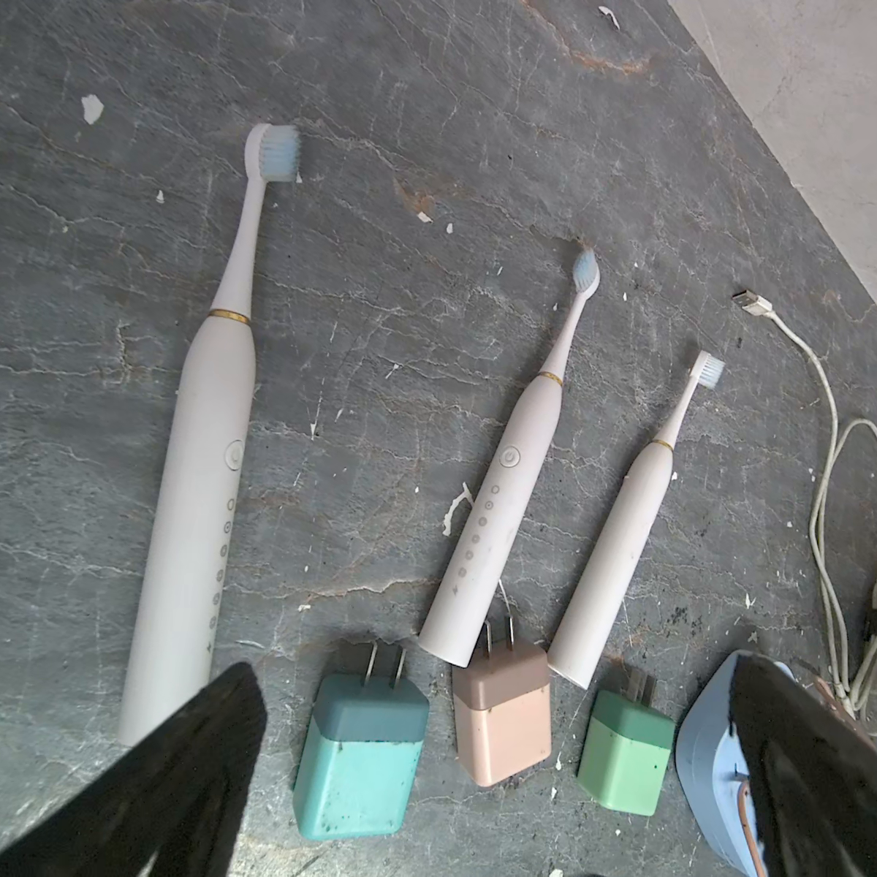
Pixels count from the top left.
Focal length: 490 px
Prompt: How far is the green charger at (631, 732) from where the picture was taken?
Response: approx. 25.2 cm

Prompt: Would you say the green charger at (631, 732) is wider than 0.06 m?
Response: no

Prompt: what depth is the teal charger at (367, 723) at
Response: approx. 18.8 cm

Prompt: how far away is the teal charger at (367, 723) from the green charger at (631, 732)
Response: approx. 14.0 cm

